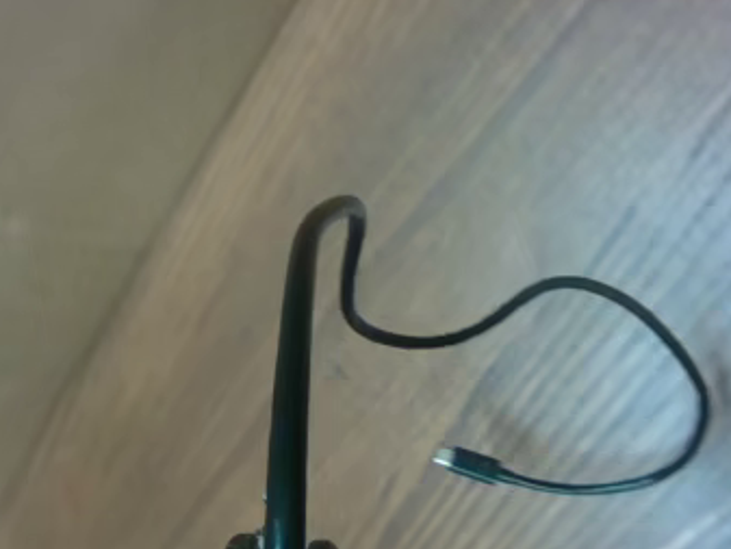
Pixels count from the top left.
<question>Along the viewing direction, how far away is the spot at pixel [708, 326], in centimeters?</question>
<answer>Approximately 33.8 cm.</answer>
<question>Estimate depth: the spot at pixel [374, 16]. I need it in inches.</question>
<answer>I'd say 17.5 in.</answer>
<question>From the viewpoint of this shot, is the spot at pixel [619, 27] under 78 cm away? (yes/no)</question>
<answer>yes</answer>
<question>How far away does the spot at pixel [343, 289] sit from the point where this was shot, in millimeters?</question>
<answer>Roughly 438 mm.</answer>
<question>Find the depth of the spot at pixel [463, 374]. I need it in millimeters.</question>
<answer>Around 395 mm.</answer>
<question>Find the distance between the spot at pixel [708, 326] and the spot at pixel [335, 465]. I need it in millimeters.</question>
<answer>They're about 221 mm apart.</answer>
